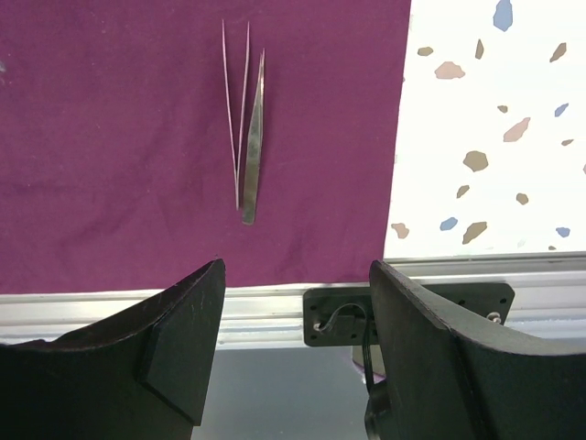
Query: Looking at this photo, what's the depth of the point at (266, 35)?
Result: 0.225 metres
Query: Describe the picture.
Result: A robot's black gripper fingers are seen from above a table edge, with silver tweezers on a maroon cloth beside a white speckled surface.
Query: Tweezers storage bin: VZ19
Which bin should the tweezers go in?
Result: Bin VZ19.
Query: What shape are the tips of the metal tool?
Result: The tips are thin and pointed.
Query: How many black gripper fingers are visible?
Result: Two fingers.
